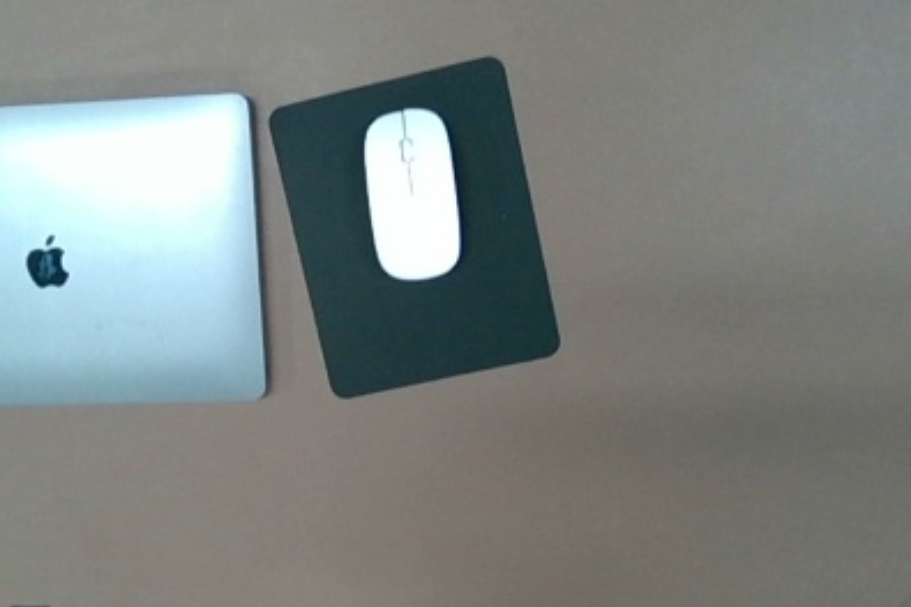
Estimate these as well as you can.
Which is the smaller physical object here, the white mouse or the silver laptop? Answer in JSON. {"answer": "white mouse"}
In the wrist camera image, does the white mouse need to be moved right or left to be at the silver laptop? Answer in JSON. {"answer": "left"}
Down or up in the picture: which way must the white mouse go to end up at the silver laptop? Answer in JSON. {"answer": "down"}
